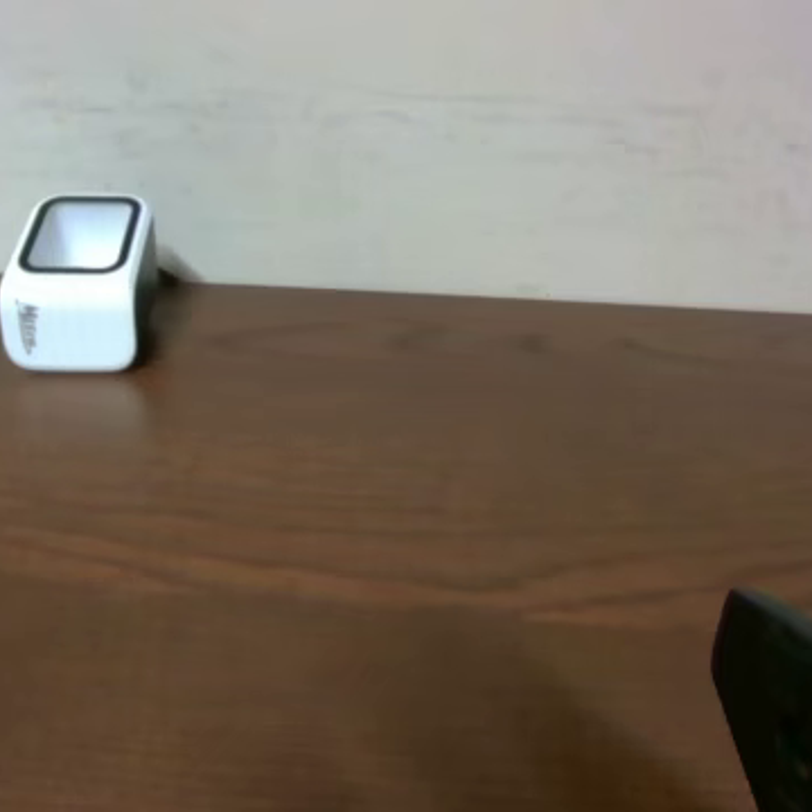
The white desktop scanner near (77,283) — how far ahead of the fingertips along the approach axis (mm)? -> 380
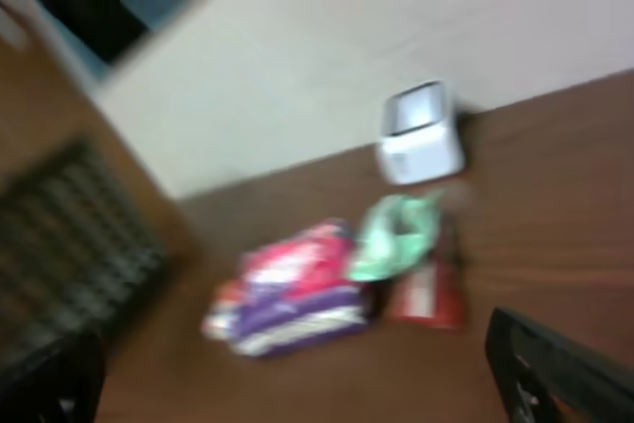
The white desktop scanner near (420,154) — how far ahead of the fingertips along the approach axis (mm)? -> 381
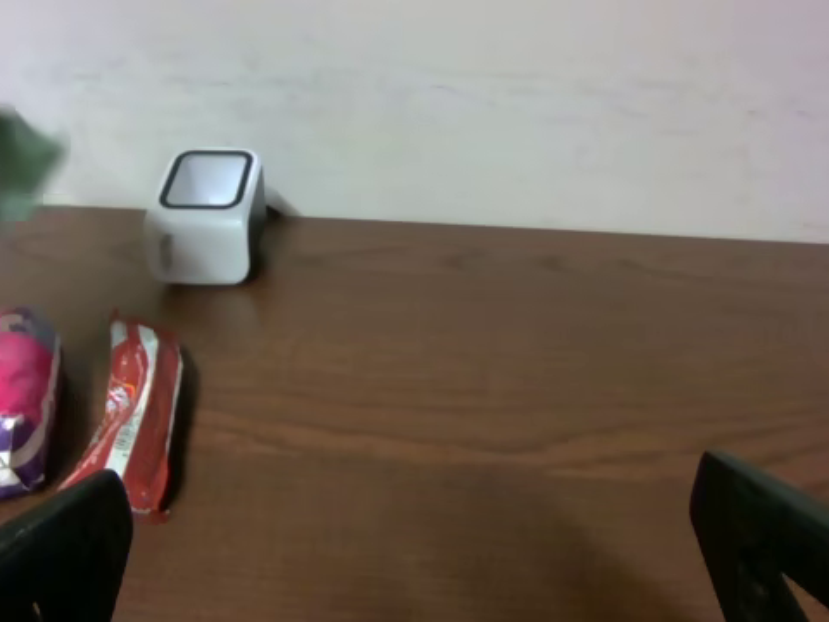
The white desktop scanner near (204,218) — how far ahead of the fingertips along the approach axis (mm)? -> 379
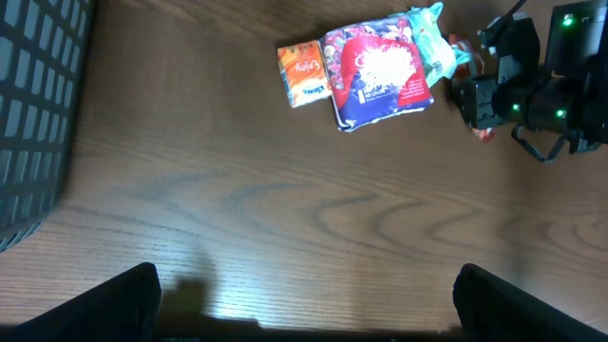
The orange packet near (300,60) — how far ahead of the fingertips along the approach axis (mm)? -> 336
